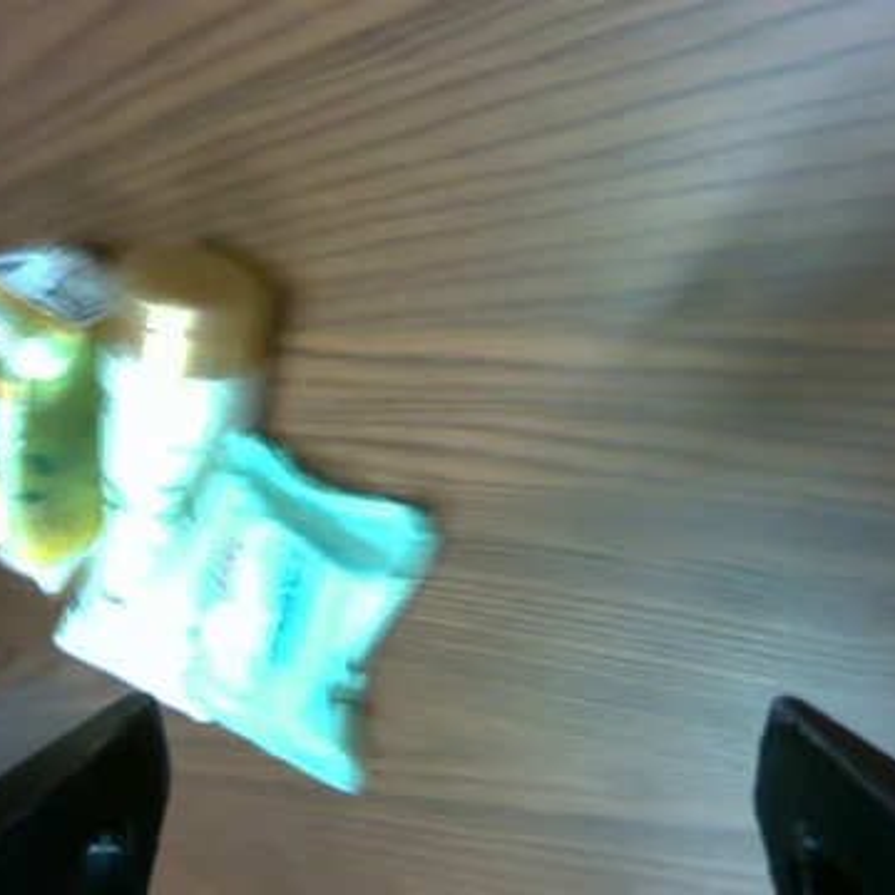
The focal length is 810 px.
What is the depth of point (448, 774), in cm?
32.0
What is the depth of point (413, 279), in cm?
26.1
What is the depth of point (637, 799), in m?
0.285
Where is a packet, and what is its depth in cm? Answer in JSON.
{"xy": [36, 289], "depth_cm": 27.1}
